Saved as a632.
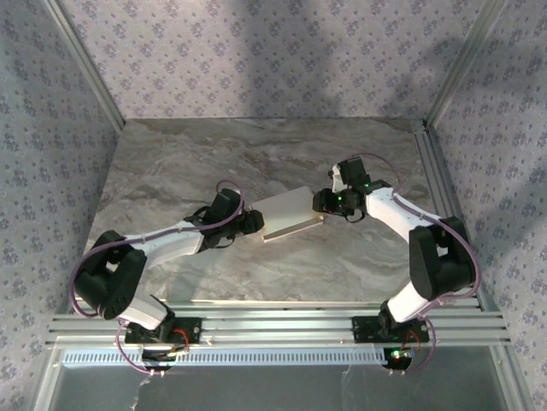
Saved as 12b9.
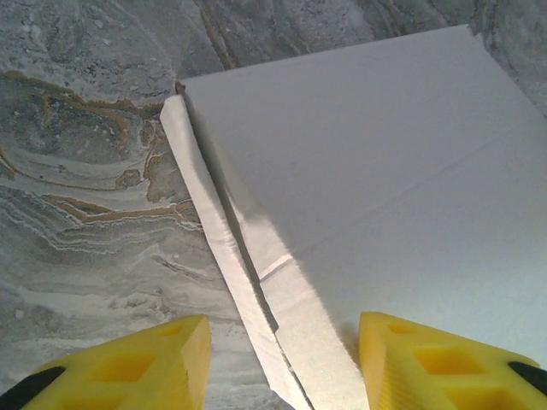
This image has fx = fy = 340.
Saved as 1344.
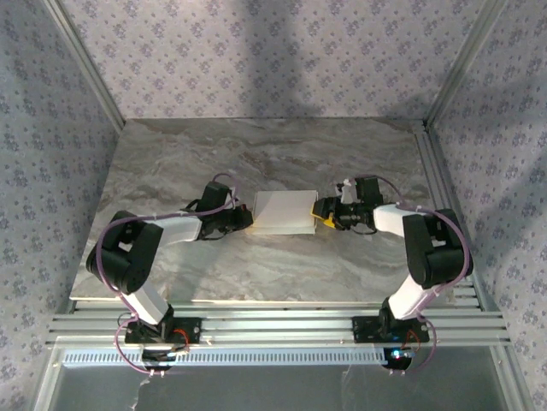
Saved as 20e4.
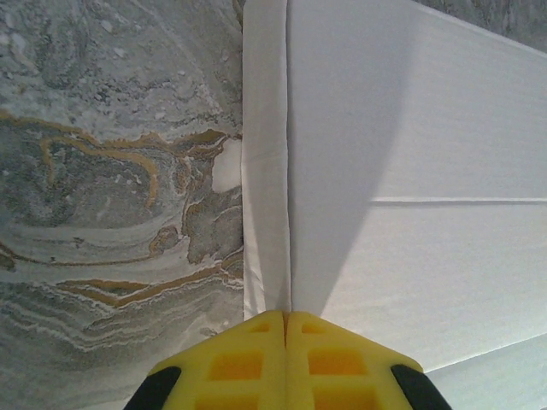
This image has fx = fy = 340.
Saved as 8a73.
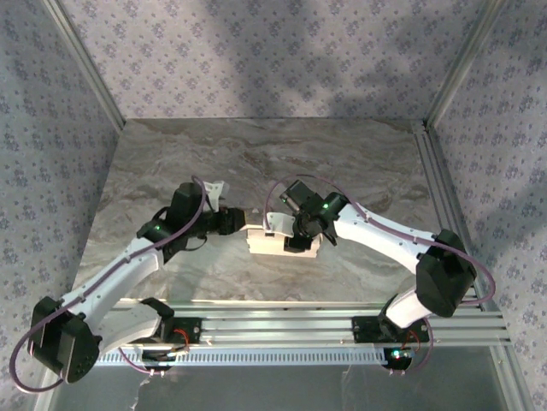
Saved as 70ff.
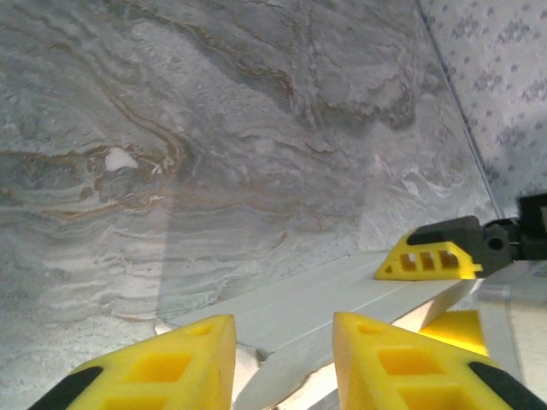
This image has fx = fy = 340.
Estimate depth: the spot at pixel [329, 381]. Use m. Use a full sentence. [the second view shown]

In camera coordinates, the spot at pixel [329, 381] has a depth of 0.109 m.

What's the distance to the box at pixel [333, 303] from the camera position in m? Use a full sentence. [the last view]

In camera coordinates, the box at pixel [333, 303] has a depth of 0.181 m.

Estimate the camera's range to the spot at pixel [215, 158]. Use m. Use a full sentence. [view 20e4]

Measured from the camera, the spot at pixel [215, 158] is 0.109 m away.

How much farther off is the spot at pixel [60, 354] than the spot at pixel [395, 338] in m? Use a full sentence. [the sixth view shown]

Along the optical axis, the spot at pixel [60, 354] lies beyond the spot at pixel [395, 338] by 0.123 m.

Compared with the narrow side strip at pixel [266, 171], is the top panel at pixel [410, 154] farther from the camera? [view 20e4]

Yes

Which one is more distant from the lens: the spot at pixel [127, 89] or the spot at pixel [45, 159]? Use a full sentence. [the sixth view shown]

Between the spot at pixel [127, 89] and the spot at pixel [45, 159], the one lying at greater depth is the spot at pixel [127, 89].

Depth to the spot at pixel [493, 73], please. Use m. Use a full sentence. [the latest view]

The spot at pixel [493, 73] appears at a camera distance of 0.635 m.

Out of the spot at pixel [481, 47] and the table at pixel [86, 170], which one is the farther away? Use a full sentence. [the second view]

Of the spot at pixel [481, 47] and the table at pixel [86, 170], the one farther from the camera is the spot at pixel [481, 47].

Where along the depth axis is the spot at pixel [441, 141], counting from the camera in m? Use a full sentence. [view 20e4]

The depth at the spot at pixel [441, 141] is 0.148 m.

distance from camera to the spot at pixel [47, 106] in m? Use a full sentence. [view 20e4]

The spot at pixel [47, 106] is at a depth of 0.081 m.

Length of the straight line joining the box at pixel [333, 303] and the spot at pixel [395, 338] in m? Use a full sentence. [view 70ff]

The distance separating the box at pixel [333, 303] and the spot at pixel [395, 338] is roughly 0.111 m.

